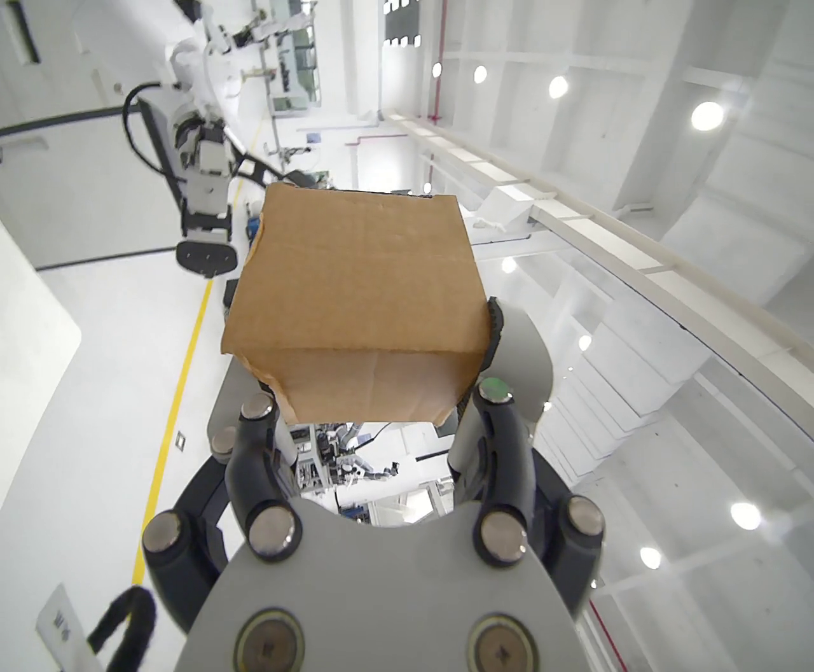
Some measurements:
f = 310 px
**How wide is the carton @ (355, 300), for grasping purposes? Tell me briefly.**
To grasp the carton @ (355, 300), the gripper must open about 7.8 cm.

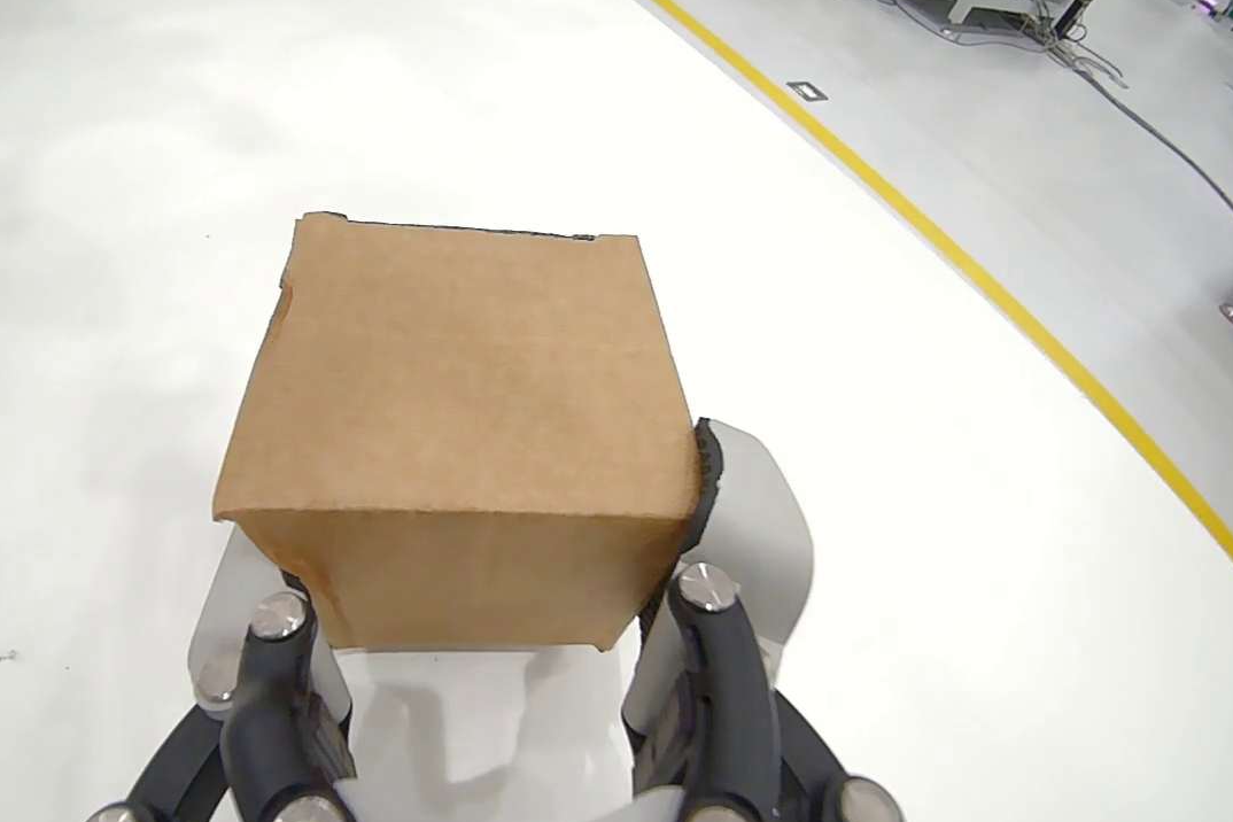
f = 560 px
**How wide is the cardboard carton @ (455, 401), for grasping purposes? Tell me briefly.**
To grasp the cardboard carton @ (455, 401), the gripper must open about 8.0 cm.

